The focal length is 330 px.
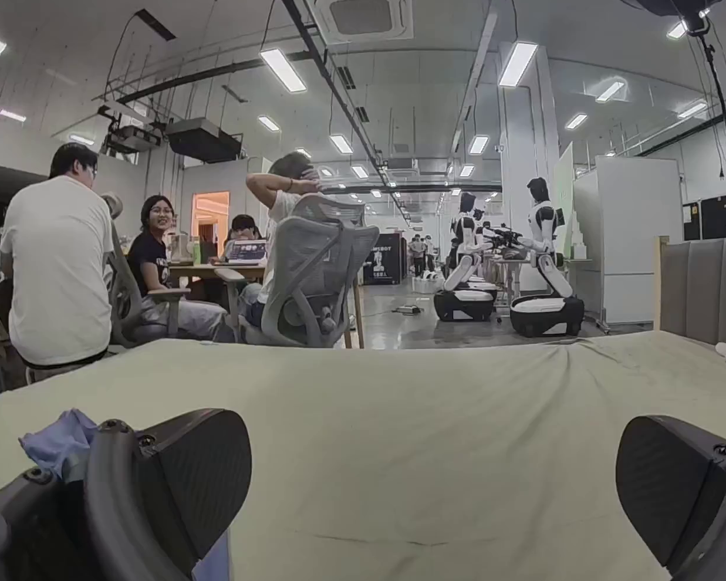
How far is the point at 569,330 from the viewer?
2.687 metres

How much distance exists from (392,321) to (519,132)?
4.404m

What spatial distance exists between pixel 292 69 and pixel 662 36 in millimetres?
6722

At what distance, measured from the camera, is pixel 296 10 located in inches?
113.96

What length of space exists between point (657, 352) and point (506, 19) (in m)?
6.112

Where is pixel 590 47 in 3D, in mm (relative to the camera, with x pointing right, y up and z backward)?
(4230, 4801, -4263)

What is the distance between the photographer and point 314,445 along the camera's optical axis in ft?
1.761

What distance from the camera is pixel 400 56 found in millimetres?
5642

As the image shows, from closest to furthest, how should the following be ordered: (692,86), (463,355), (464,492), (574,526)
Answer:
(574,526) < (464,492) < (463,355) < (692,86)

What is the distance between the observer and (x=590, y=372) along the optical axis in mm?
709

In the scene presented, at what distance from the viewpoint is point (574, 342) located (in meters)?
0.993

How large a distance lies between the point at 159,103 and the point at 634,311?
9434 mm

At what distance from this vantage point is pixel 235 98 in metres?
6.649

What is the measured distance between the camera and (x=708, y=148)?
152.85 inches

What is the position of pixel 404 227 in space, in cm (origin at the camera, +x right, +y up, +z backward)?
(98.3, 152.2, -800.8)

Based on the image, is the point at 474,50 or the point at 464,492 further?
the point at 474,50

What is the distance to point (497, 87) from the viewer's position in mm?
5548

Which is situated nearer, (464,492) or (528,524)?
(528,524)

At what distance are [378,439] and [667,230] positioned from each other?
355.2cm

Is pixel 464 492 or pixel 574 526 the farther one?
pixel 464 492

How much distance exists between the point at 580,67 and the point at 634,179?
4.967 m

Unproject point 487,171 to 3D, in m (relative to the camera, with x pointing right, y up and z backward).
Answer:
(2.953, 2.902, -7.334)

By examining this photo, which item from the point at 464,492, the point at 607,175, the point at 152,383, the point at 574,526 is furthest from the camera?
the point at 607,175
